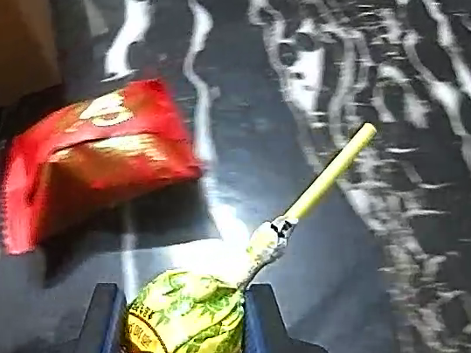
> If the lollipop and the red pillow packet near x=94, y=155 were lined up directly in front of the lens without changing how far each is from it, which would stay fully visible, the lollipop or the red pillow packet near x=94, y=155?
the lollipop
> Using a camera frame where z increases straight out from the lens, is the z value of the lollipop smaller than that of the red pillow packet near x=94, y=155?
yes
> Should someone behind the camera, looking the same way, grab the red pillow packet near x=94, y=155 with their right or left hand to avoid reaching across their body?
left
> If a tool sweeps the lollipop rightward in the camera image, does the lollipop get closer to the red pillow packet near x=94, y=155?
no
> If this photo were flipped upside down, would the lollipop appear below the red pillow packet near x=94, y=155?
no
